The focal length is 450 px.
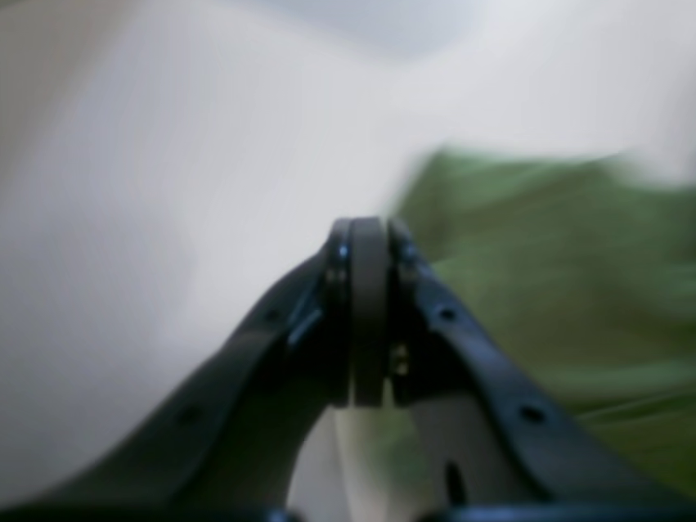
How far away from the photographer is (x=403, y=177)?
19.0cm

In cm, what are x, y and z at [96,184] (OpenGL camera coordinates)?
(-11.5, 3.5, -20.9)

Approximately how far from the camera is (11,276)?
0.200 metres

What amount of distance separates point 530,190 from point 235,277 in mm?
126

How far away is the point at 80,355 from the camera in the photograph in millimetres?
186

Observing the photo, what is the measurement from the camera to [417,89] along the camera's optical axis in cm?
20.1

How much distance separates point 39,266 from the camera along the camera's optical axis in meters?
0.200

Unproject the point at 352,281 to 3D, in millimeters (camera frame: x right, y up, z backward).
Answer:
(1, -4, -99)

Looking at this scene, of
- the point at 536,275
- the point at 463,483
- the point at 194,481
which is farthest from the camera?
the point at 536,275

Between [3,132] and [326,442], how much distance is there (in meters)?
0.215

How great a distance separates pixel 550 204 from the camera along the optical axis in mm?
177

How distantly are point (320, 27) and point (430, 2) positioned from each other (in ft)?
0.179

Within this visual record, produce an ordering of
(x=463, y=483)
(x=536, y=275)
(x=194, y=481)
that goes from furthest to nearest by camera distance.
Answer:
(x=536, y=275), (x=463, y=483), (x=194, y=481)

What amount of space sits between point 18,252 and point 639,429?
0.263m

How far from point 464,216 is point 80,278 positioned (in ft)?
0.543

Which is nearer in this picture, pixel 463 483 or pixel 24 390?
pixel 463 483

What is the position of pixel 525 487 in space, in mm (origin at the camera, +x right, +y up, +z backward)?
(21, -27, -51)

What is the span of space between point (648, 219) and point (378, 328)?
0.451ft

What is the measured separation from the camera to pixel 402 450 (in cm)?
16.1

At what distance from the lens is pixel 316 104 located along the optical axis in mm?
206

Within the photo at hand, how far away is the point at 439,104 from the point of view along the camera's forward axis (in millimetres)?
197

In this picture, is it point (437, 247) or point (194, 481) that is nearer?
point (194, 481)

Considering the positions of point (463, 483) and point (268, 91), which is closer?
point (463, 483)
